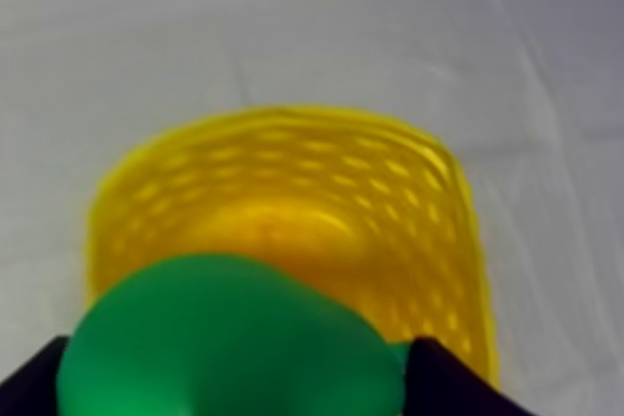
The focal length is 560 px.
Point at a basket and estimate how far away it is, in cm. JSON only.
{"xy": [428, 235], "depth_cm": 29.3}
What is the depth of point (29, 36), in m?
0.372
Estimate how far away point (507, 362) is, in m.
0.334
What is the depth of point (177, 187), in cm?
29.4
